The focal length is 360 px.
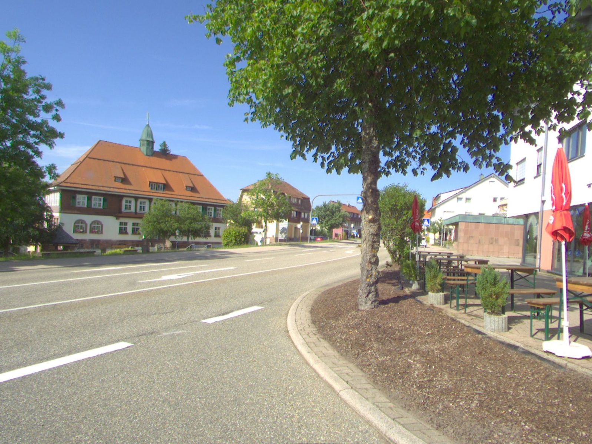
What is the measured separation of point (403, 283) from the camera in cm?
960

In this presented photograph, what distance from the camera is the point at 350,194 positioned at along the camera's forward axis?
4418cm

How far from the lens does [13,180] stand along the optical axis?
1466 cm

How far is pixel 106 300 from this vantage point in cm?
809

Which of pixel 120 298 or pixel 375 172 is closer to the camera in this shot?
pixel 375 172

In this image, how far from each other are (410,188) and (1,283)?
14722 millimetres

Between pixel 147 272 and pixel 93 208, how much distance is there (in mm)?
51309

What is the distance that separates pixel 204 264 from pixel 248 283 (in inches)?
213

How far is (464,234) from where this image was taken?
103 ft

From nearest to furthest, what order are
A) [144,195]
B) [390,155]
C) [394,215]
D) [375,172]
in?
[375,172]
[390,155]
[394,215]
[144,195]

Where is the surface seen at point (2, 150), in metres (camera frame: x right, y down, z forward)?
(-11.57, -2.71, 15.03)

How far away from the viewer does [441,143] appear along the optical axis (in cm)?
726

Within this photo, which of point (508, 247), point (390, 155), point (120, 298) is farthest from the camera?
point (508, 247)

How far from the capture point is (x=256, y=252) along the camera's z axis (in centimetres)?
2632

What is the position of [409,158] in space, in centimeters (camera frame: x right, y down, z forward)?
(240, -128, 759)

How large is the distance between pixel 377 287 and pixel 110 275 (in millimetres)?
9049

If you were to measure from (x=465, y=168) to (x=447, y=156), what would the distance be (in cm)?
130

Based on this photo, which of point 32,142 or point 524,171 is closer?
point 32,142

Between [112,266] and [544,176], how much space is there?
18198mm

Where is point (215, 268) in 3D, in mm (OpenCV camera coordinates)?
(-3131, 1777, 14489)

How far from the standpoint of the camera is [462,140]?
7.34 metres

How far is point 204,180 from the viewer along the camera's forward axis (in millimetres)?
71995

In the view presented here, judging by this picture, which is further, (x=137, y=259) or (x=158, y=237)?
(x=158, y=237)
